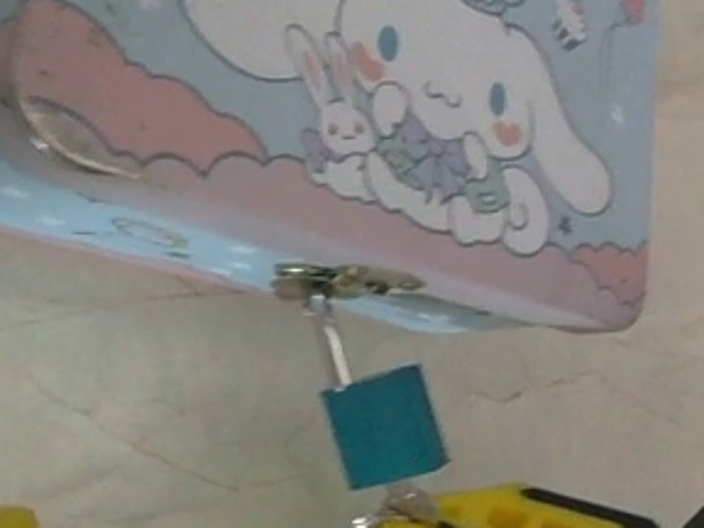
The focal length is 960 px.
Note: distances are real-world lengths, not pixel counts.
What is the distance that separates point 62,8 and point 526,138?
0.113 metres

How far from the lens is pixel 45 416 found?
228 millimetres

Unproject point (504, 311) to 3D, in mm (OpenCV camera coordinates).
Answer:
(37, 11, 229)

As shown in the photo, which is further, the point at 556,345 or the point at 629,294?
the point at 556,345

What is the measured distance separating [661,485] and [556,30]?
0.709 ft

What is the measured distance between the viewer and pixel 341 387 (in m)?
0.224

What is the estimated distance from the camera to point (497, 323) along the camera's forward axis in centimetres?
25.3

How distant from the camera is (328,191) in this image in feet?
0.617

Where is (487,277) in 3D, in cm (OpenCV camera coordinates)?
(3.1, 0.3, 21.5)

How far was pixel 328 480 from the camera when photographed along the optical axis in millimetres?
275

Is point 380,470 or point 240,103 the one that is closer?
point 240,103

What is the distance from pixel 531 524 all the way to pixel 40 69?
5.91 inches

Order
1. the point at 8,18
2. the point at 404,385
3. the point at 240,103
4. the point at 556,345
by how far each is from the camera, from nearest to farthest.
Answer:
the point at 8,18 → the point at 240,103 → the point at 404,385 → the point at 556,345

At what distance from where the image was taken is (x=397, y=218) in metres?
0.199

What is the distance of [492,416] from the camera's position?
31.9 cm

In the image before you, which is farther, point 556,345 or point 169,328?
point 556,345

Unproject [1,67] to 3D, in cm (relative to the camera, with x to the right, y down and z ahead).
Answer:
(-5.3, -3.0, 15.5)

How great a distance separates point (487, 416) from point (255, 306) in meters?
0.096

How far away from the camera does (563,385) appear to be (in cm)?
34.5

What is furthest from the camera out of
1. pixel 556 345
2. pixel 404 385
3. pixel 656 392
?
pixel 656 392

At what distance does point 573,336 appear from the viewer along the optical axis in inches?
13.82

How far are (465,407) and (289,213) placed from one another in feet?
0.492

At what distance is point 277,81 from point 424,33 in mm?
43
